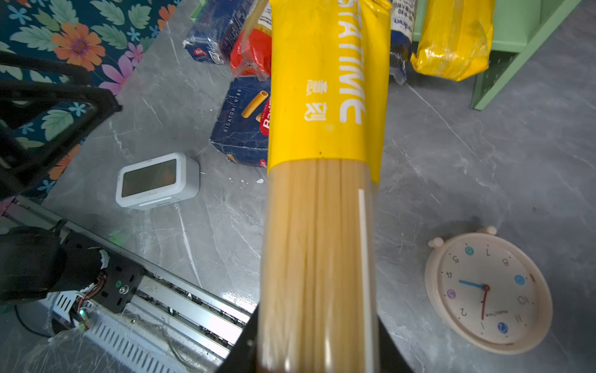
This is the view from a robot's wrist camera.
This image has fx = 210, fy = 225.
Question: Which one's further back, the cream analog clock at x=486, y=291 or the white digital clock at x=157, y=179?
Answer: Looks like the white digital clock.

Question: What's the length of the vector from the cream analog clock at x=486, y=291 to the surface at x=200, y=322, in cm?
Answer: Roughly 40.3 centimeters.

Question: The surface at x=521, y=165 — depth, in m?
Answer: Its depth is about 0.326 meters.

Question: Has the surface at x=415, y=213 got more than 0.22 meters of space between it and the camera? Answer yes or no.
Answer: Yes.

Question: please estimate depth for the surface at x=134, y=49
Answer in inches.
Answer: It's 24.7 inches away.

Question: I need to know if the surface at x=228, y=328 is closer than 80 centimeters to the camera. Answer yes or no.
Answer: Yes.

